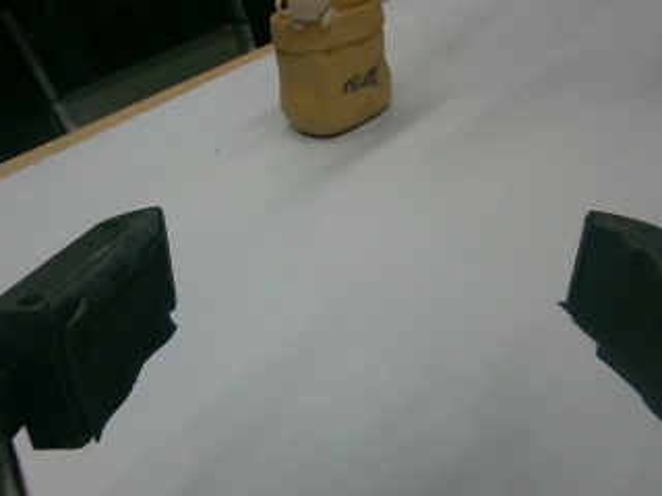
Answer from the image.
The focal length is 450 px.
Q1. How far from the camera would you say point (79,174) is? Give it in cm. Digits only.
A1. 36.0

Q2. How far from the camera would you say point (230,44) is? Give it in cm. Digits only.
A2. 183.8

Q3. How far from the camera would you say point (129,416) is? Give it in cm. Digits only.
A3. 17.7

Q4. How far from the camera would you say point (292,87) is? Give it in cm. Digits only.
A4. 31.2

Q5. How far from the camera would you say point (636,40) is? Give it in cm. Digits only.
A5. 36.1

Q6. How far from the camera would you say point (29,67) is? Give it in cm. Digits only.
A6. 138.4

